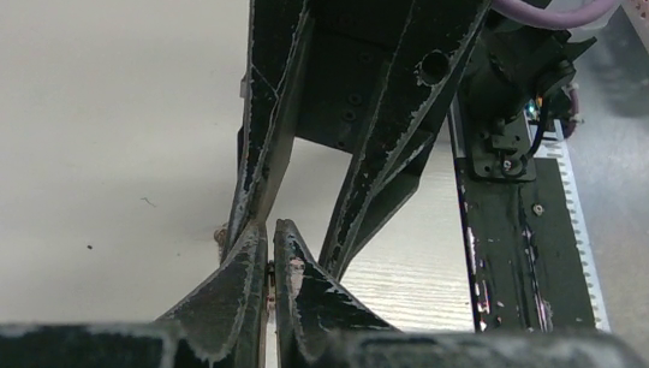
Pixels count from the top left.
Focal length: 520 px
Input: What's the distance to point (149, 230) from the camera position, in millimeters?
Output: 469 mm.
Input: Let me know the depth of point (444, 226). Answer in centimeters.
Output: 53 cm.
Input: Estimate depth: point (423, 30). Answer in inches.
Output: 6 in.
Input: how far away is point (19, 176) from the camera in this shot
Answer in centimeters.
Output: 46 cm.
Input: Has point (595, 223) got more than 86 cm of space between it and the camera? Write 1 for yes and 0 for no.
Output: 0
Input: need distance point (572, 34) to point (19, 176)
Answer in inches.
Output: 20 in.
